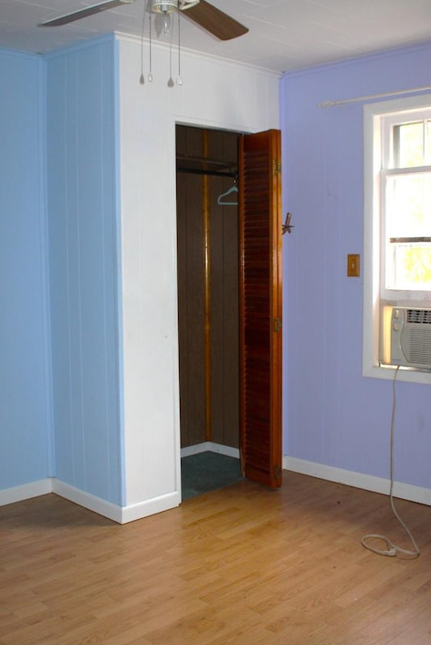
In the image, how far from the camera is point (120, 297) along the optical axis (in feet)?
11.7

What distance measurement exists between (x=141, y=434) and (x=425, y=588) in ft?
5.06

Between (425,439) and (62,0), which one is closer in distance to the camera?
(62,0)

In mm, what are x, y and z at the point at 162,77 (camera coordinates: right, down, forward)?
(-280, -1287, 3692)

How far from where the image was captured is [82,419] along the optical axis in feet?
12.7

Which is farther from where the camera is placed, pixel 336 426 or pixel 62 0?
pixel 336 426

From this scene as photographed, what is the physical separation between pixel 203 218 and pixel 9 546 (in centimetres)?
244

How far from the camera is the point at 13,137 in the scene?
3.84m

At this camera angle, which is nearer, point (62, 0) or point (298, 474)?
point (62, 0)

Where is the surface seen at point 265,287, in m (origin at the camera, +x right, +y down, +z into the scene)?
(0.29, -0.20, 4.10)

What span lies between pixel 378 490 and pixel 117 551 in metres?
1.61

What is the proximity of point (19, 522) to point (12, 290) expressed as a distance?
1239 millimetres

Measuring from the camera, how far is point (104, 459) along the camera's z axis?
3.75 meters

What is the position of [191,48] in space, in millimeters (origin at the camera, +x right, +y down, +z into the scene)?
(-129, -1455, 3743)

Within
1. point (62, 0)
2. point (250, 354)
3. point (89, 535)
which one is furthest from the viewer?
point (250, 354)

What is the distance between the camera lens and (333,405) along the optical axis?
432 cm

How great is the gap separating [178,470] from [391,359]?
1.35 meters

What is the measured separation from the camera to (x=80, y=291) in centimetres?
380

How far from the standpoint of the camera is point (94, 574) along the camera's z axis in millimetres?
3108

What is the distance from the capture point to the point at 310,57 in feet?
13.2

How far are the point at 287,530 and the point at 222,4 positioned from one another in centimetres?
250

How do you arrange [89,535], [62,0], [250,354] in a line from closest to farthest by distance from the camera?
[62,0] → [89,535] → [250,354]

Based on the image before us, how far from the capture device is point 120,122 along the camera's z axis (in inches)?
137
